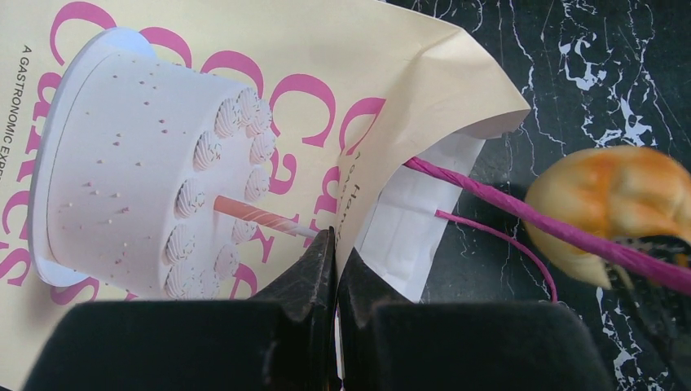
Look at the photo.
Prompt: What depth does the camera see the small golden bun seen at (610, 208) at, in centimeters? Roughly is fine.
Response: 16 centimeters

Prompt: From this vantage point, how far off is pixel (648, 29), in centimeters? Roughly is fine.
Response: 27 centimeters

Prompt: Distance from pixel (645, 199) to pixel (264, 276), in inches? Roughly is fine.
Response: 7 inches

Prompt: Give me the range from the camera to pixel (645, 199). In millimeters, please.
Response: 157 millimeters

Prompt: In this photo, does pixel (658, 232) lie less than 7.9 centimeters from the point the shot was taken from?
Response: No

